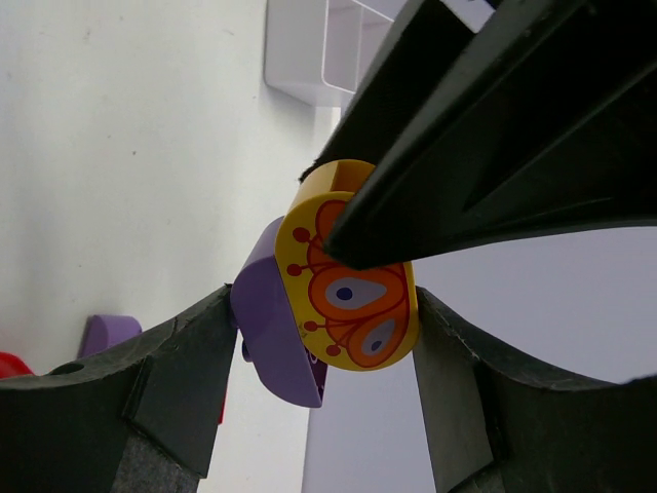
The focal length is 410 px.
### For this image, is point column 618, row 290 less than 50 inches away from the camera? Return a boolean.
true

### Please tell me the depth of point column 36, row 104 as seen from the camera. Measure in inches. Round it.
about 9 inches

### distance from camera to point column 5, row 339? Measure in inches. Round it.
about 9 inches

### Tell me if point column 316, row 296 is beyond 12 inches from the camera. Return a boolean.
false

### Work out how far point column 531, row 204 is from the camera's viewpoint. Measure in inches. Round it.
about 4 inches

